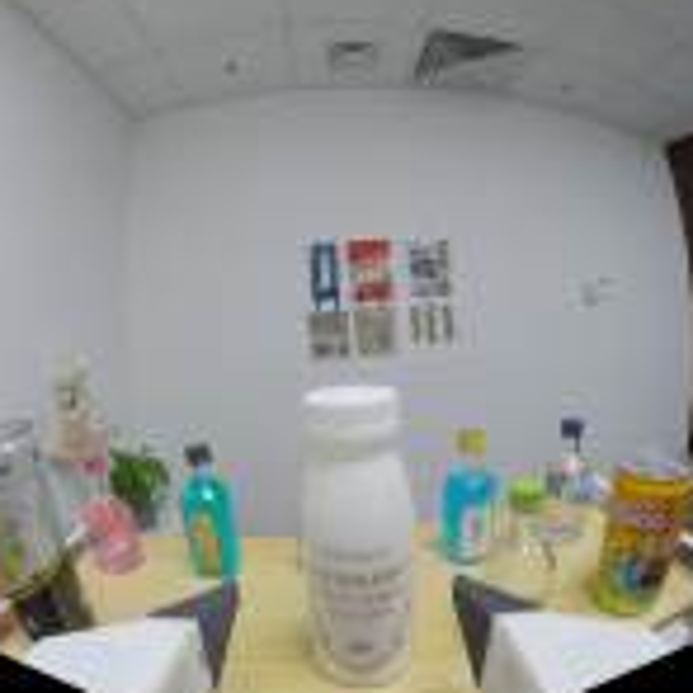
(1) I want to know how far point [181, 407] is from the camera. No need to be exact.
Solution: Point [181, 407] is at a depth of 2.0 m.
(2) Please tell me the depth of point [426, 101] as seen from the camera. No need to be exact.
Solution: The distance between the camera and point [426, 101] comes out to 2.0 m.
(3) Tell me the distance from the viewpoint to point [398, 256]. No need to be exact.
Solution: Seen from the camera, point [398, 256] lies at a depth of 2.0 m.
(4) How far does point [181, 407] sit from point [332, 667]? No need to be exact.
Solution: A string stretched from point [332, 667] to point [181, 407] would measure 2.0 m.
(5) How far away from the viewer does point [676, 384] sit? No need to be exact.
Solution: The distance between the lens and point [676, 384] is 2.1 m.
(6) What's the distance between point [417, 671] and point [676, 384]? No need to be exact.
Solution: Going straight from point [417, 671] to point [676, 384] covers 3.0 m.
